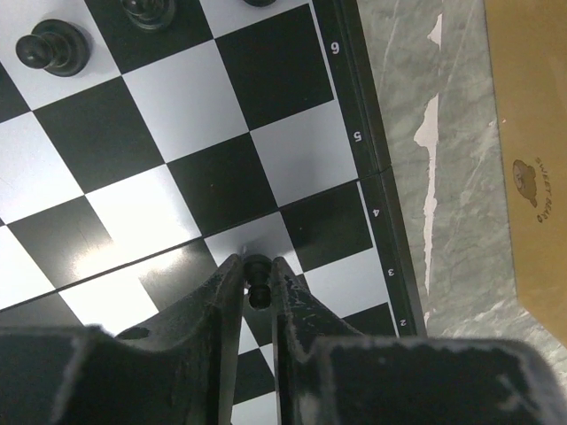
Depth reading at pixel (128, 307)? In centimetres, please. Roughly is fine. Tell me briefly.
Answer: Roughly 16 centimeters.
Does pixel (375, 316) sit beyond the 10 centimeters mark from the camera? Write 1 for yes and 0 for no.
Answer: 1
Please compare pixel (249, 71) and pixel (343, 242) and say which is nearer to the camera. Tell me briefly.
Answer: Should be pixel (249, 71).
